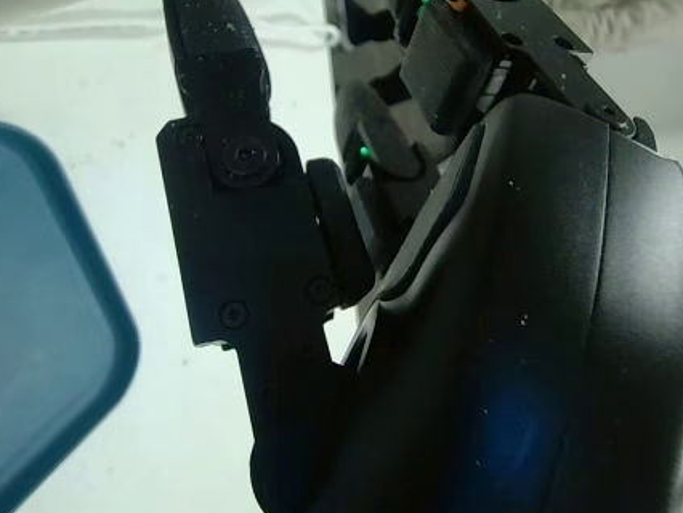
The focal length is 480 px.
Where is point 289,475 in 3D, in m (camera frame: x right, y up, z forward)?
(-0.007, -0.030, 0.070)

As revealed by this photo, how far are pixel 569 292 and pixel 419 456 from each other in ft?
0.091

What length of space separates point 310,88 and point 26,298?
318mm

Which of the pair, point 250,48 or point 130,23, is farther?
point 130,23

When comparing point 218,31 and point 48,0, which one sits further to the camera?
point 48,0

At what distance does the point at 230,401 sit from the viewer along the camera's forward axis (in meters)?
0.406

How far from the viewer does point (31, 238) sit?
0.245 metres

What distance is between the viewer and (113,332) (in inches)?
11.54

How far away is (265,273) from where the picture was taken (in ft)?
0.247

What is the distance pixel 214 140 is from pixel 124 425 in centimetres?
28.5

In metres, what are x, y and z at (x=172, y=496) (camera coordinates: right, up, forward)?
(-0.116, -0.163, 0.353)

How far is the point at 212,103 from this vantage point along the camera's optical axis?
78 mm

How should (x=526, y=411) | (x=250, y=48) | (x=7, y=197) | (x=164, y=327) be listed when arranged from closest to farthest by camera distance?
(x=526, y=411)
(x=250, y=48)
(x=7, y=197)
(x=164, y=327)

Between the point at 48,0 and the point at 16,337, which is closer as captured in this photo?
the point at 48,0

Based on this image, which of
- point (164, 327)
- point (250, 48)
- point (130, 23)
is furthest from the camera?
point (164, 327)

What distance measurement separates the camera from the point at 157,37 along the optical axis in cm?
30.7

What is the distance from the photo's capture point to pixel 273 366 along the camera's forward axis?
0.073 metres

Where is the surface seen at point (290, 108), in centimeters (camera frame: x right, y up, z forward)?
(-4.8, 14.0, 44.3)

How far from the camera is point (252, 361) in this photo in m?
0.073

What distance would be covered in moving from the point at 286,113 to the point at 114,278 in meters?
0.225

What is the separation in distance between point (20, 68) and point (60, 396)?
0.170 m

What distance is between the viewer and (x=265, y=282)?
2.96 inches

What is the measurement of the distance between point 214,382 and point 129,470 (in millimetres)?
85
